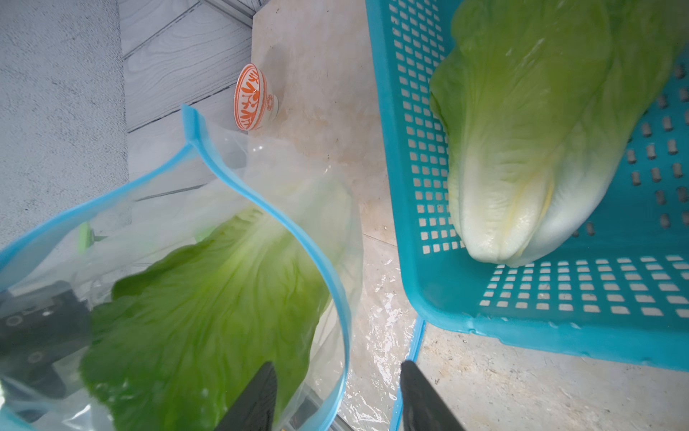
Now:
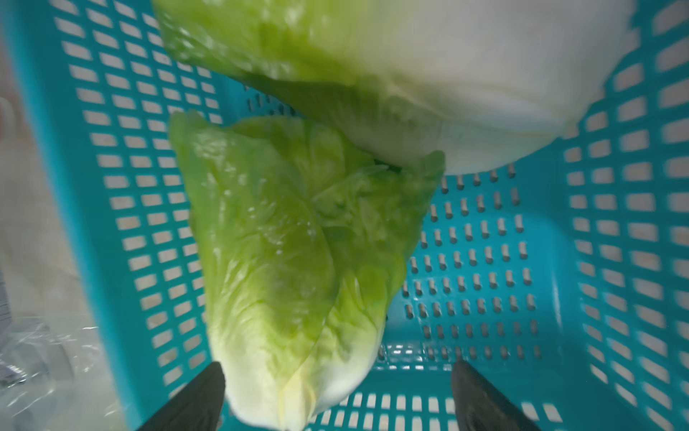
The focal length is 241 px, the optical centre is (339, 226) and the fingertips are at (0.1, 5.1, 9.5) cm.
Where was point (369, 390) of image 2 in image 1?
[573, 257]
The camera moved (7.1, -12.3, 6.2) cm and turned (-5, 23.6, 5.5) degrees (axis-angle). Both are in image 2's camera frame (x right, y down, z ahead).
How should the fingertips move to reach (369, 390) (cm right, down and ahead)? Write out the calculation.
Same point in image 1: (573, 257)
Lens distortion: small
With the camera's turn undone = (573, 257) rotated by (5, -23.6, -5.5) degrees = (429, 218)
Shift in y = 218 - 390 = -172 px
Pixels from centre = 218 - 226 = -8 px
Depth = (focal length * move down - pixels from centre * move ahead) / shift = (241 * (-12.3) - (-8) * 6.2) / (-172) = (-2964.3 - (-49.6)) / (-172) = -2914.7 / (-172) = 16.9 cm
Right of the camera: about 2.1 cm
Down from the camera: about 10.7 cm
From the fingertips = (right, down, depth) - fingertips = (2.1, 10.7, 16.9) - (0.1, 5.1, 9.5) = (2.0, 5.6, 7.4) cm
Between the fingers? no
